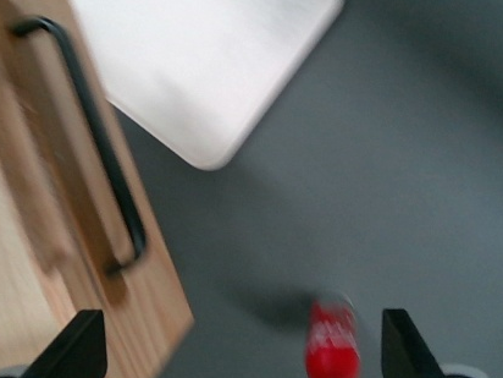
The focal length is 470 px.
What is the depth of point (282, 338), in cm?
57.3
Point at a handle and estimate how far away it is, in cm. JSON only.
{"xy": [27, 25], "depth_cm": 27.0}
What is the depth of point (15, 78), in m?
0.26
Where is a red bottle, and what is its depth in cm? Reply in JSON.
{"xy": [331, 346], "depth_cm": 44.4}
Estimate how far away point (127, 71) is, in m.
0.56
